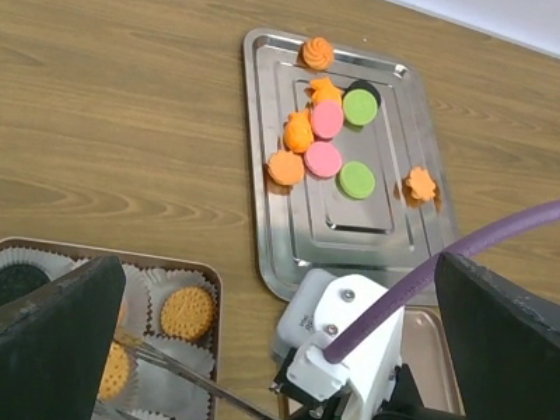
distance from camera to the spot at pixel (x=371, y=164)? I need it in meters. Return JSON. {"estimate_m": 0.645}
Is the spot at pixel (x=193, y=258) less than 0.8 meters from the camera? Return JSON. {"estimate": true}
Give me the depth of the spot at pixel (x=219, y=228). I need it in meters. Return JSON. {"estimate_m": 0.531}
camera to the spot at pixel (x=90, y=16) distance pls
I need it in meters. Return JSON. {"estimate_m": 0.582}
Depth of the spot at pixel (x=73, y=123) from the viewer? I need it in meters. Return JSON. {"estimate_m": 0.518}
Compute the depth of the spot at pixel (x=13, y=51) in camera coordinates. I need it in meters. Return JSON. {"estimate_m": 0.527}
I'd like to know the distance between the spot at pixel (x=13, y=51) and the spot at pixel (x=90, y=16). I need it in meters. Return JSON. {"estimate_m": 0.095}
